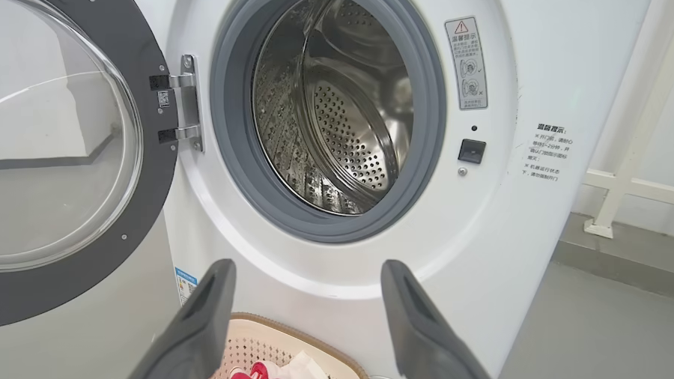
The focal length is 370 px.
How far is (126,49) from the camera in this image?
0.47 m

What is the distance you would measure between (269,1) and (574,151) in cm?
36.0

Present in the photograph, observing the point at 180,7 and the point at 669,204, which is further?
the point at 669,204

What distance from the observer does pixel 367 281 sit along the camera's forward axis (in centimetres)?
50.3

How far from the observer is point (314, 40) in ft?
2.75

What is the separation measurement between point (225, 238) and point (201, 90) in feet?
0.77

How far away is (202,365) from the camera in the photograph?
0.242 ft

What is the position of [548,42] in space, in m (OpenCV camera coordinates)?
(0.168, -0.117, 0.329)

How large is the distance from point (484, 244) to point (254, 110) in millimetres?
411

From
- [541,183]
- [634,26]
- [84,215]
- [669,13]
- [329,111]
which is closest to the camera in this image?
[634,26]

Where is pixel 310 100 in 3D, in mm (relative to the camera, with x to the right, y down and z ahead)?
(-66, -205, 891)

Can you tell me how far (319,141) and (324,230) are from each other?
421 millimetres

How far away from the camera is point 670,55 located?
0.99 metres

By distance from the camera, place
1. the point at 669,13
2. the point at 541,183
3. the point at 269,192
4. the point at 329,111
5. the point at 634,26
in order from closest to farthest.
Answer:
the point at 634,26 → the point at 541,183 → the point at 269,192 → the point at 329,111 → the point at 669,13

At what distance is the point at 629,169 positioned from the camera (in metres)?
1.09

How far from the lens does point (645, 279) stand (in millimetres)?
1033

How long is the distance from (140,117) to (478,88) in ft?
1.39

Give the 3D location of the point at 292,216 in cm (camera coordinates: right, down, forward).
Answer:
(-6.9, 3.9, 54.9)

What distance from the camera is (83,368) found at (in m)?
0.62

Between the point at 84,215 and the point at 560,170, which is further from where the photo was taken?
the point at 84,215

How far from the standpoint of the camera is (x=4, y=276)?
40.4cm

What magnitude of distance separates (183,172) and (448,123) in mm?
425

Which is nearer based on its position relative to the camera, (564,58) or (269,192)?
(564,58)
